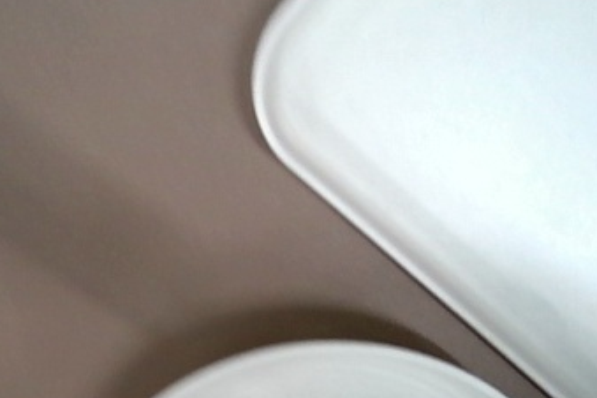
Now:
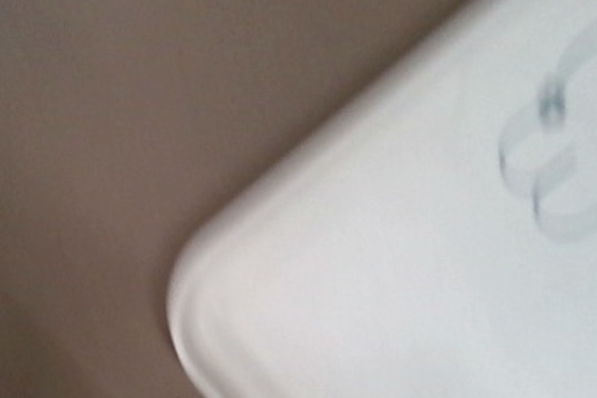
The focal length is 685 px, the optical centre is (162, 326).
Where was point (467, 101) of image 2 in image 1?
out of view
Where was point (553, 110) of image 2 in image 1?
out of view
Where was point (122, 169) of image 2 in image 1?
out of view
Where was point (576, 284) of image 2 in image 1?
out of view
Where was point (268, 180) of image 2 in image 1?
out of view
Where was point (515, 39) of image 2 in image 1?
out of view
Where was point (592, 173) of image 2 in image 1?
out of view
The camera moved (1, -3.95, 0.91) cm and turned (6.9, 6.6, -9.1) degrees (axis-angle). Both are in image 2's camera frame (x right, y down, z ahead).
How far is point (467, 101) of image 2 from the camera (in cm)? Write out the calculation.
Match in image 1: out of view, so can't triangulate
Depth by eye ≈ 21.3 cm
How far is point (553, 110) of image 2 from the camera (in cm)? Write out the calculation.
Match in image 1: out of view, so can't triangulate
Depth by eye ≈ 21.4 cm
